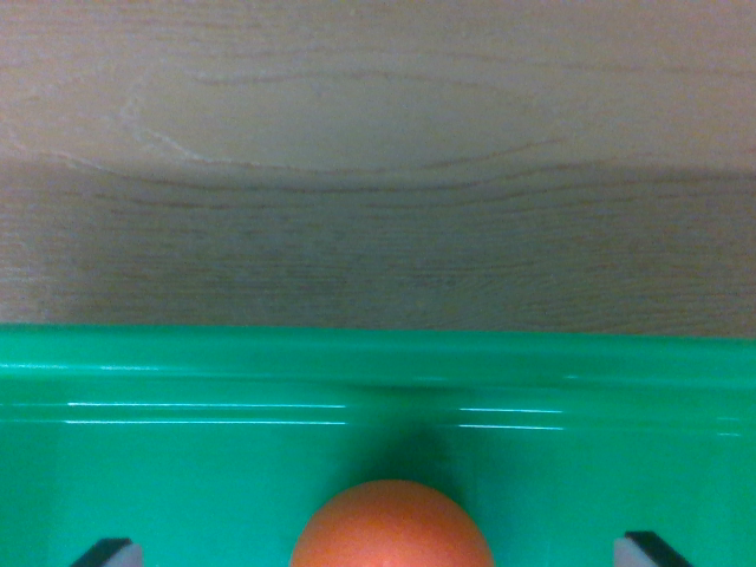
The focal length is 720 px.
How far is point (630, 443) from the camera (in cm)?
29.3
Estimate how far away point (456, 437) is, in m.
0.294
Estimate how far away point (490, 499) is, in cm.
29.1
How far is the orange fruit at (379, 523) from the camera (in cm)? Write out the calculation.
Actual size ≈ 5.6 cm
Edge pixels: (308, 523), (474, 523)
Size in the image = 474 - 308 = 166 px
Distance from the camera = focal length · actual size / size in the image = 720 · 5.6 / 166 = 24.3 cm
